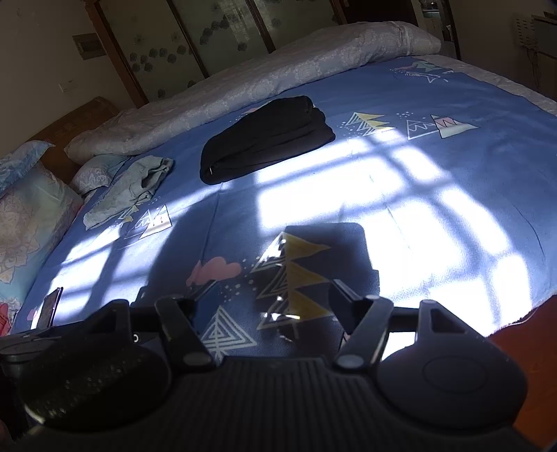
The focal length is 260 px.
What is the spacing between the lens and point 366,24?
0.812 meters

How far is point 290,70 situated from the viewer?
83.7 cm

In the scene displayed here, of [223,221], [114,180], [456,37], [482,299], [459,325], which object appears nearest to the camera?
[459,325]

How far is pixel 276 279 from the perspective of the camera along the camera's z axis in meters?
0.264

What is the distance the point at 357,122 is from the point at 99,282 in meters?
0.605

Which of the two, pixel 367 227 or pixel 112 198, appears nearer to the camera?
pixel 367 227

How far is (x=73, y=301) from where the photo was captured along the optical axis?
1.290 ft

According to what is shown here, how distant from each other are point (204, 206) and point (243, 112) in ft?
1.775

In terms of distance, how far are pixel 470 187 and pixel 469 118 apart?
0.223 m

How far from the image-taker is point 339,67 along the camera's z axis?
81.0cm

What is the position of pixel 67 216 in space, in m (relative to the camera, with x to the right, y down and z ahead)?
(-0.795, -0.027, 0.776)

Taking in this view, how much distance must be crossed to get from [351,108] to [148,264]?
0.544 metres

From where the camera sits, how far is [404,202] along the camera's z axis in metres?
0.277

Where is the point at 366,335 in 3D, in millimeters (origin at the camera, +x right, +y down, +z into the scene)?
(27, 33, 68)

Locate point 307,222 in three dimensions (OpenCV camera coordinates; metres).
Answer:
(0.042, -0.002, 0.318)

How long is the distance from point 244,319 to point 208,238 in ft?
0.549

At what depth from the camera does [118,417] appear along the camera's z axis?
0.110 ft

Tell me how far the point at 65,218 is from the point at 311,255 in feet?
3.185

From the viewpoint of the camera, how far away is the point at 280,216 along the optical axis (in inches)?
13.68

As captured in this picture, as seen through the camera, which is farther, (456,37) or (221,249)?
(456,37)

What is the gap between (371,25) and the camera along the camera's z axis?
0.770 meters

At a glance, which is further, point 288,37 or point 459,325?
point 288,37

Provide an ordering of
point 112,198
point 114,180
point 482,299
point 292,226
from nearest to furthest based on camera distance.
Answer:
point 482,299, point 292,226, point 112,198, point 114,180
